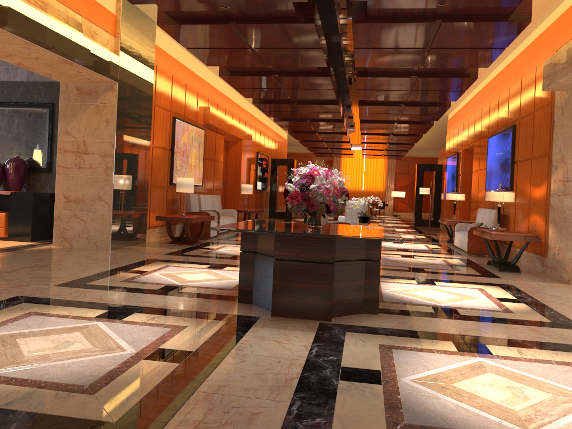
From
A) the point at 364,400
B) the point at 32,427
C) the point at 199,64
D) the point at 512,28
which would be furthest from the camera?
the point at 199,64

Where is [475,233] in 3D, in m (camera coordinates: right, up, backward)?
(3.30, -0.67, -8.63)

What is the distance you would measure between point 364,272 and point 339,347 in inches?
45.7

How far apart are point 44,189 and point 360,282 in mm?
7282

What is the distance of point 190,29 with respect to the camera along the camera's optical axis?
6.88m

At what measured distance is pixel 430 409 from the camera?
2.52 metres

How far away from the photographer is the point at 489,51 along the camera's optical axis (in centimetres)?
726

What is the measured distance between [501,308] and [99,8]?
692cm

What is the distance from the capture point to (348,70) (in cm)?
1216

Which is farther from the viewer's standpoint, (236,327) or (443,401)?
(236,327)

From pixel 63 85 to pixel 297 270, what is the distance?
6045 millimetres

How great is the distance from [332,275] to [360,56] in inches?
185

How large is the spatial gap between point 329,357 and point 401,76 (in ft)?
22.6

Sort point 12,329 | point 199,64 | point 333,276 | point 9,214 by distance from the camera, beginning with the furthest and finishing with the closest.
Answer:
point 199,64
point 9,214
point 333,276
point 12,329

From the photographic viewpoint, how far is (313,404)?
2.51 metres

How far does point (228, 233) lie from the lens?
12.4 m

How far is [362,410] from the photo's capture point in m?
2.47

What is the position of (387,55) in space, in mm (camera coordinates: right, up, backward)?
(1571, 2165, -7672)

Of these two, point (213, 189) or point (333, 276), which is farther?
point (213, 189)

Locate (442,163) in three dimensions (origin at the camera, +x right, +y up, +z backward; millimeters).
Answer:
(7291, 1462, -23114)

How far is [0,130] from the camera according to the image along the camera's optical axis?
956 cm

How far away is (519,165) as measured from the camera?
9196 millimetres

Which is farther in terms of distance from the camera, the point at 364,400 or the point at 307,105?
the point at 307,105
